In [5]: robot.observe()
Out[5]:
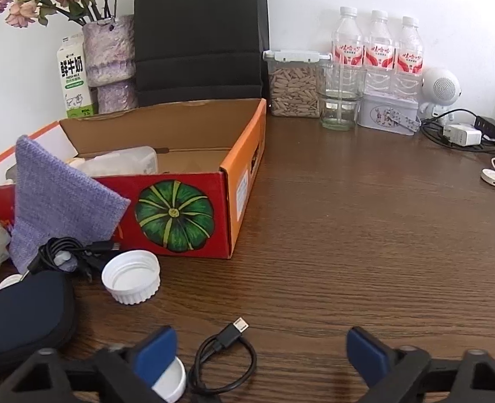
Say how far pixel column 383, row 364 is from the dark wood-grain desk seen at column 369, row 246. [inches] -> 6.3
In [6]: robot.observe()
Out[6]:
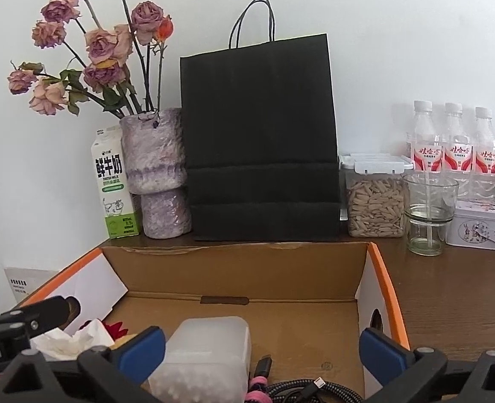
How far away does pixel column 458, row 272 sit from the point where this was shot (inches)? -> 13.6
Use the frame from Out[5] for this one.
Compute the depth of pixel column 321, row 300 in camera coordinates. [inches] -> 7.6
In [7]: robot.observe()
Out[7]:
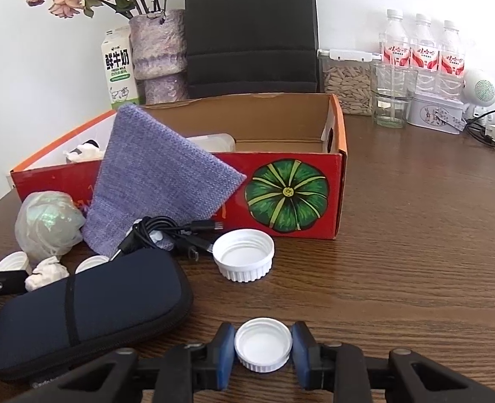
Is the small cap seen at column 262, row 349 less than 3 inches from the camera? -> No
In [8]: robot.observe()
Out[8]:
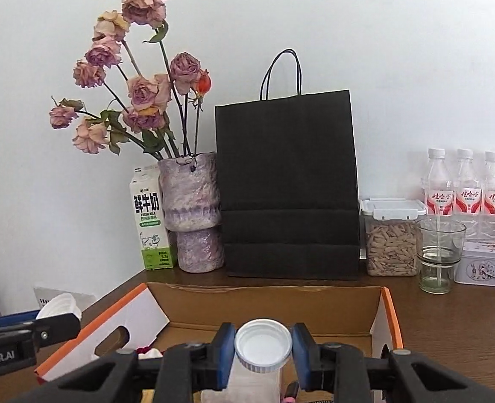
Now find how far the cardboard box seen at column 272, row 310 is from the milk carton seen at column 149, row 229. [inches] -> 15.6
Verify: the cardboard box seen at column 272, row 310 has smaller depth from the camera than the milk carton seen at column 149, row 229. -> Yes
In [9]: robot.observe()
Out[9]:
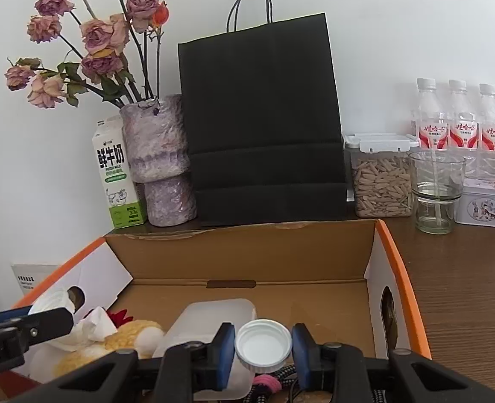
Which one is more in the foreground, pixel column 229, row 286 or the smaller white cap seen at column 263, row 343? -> smaller white cap seen at column 263, row 343
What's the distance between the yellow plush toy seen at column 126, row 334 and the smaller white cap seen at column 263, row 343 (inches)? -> 4.9
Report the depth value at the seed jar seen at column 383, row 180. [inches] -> 17.9
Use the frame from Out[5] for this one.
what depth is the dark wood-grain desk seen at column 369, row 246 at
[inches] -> 9.4
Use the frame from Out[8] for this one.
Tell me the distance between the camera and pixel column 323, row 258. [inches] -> 21.3
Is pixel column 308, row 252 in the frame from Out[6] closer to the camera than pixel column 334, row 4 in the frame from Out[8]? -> Yes
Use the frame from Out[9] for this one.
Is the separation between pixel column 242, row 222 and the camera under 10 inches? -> No
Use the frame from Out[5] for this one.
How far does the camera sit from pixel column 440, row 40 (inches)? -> 20.2
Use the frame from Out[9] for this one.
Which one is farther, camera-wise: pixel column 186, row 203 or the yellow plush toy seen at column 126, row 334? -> pixel column 186, row 203
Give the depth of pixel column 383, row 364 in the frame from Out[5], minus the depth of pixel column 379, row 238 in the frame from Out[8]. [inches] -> -16.5
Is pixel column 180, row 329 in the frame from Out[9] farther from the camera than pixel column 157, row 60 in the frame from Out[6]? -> No
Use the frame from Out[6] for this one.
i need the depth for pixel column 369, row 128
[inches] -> 21.3
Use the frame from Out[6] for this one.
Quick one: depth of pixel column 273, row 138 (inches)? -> 19.2
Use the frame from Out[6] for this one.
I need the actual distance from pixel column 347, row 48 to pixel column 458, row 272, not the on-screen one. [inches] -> 16.4
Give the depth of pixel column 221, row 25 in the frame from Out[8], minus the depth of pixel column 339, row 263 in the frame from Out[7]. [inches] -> 17.0
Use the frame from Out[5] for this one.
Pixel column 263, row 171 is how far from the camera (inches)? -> 14.3
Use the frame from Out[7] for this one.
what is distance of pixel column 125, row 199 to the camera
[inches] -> 9.6
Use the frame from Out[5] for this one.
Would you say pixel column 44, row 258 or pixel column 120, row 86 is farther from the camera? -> pixel column 120, row 86
